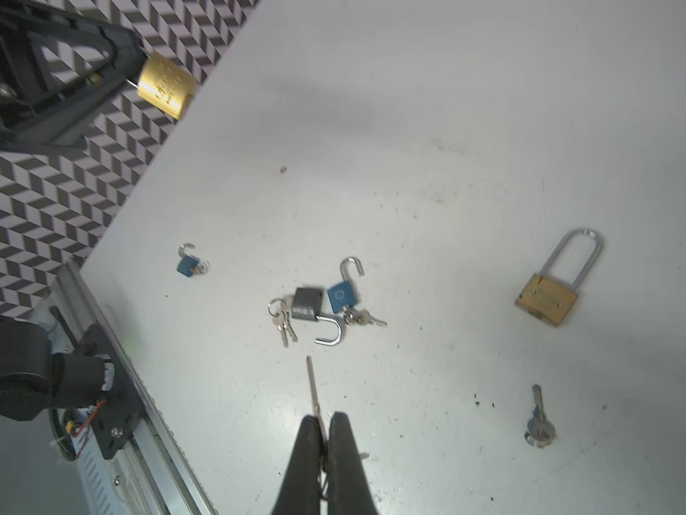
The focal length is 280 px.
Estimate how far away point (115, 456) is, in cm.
34.2
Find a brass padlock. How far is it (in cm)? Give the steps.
Location: (548, 297)
Endpoints: (535, 316), (592, 230)
Size in pixels = √((592 − 535)² + (316 − 230)²) = 103 px
Actual size ≈ 7.8 cm
Distance = focal length × actual size / size in pixels = 280 × 7.8 / 103 = 21.2 cm
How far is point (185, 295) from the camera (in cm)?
38.4
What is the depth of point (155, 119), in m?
0.575
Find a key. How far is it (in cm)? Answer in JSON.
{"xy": [539, 435], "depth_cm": 19.1}
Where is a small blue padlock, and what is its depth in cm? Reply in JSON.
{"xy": [342, 294], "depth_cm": 27.6}
